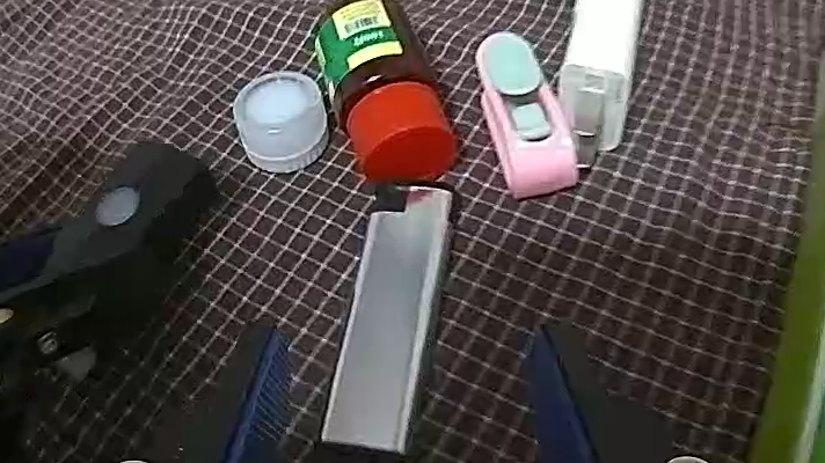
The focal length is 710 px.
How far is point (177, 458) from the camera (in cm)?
7.7
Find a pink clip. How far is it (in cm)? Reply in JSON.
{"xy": [528, 115], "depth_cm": 19.3}
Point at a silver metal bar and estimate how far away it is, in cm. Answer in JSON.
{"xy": [386, 325], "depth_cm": 16.6}
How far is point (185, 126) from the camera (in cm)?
22.6
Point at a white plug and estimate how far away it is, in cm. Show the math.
Position in the image: (600, 63)
Edges: (561, 65), (634, 80)
Apparent size = sqrt((634 - 561)^2 + (80 - 65)^2) = 75 px
Real size ≈ 2.0 cm
Depth = focal length * real size / apparent size = 710 * 2.0 / 75 = 18.9 cm
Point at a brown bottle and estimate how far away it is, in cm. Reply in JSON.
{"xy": [378, 80], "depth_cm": 19.4}
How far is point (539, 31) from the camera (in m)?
0.245
